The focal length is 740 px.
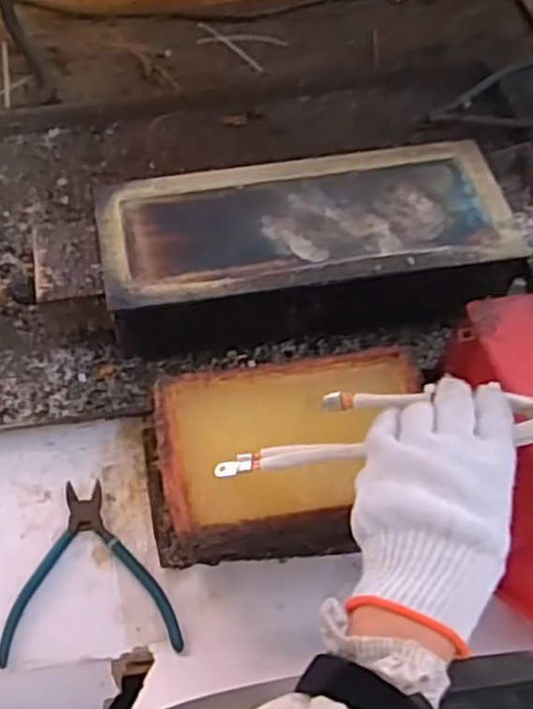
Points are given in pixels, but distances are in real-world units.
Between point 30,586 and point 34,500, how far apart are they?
70mm

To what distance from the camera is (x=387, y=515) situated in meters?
0.38

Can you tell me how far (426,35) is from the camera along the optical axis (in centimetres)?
96.0

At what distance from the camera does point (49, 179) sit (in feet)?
2.53

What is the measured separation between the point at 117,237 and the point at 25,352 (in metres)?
0.14

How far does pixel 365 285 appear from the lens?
61.3 centimetres

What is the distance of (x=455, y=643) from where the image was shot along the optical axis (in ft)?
1.17

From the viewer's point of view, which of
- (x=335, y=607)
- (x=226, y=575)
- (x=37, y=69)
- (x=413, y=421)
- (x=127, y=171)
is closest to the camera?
(x=335, y=607)

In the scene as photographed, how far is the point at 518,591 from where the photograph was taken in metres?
0.50

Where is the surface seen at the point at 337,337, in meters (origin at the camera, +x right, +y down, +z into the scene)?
(0.060, -0.013, 0.663)

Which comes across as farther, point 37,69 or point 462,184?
point 37,69

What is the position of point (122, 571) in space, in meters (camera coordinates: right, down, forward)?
(-0.107, 0.162, 0.533)

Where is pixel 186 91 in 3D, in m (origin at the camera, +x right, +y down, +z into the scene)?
(-0.092, -0.293, 0.857)

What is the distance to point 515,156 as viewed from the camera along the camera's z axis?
0.71 m

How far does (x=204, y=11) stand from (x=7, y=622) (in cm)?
79.9

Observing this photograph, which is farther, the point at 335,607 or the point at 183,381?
the point at 183,381

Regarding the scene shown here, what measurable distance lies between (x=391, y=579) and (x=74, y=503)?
0.947 feet

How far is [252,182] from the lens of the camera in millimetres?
665

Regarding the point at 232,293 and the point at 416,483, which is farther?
the point at 232,293

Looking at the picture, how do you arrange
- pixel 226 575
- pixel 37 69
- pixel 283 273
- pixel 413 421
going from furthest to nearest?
pixel 37 69 > pixel 283 273 > pixel 226 575 > pixel 413 421

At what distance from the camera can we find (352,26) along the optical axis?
0.98 metres

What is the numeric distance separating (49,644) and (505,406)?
0.34m

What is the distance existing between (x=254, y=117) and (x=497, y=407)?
0.52 m
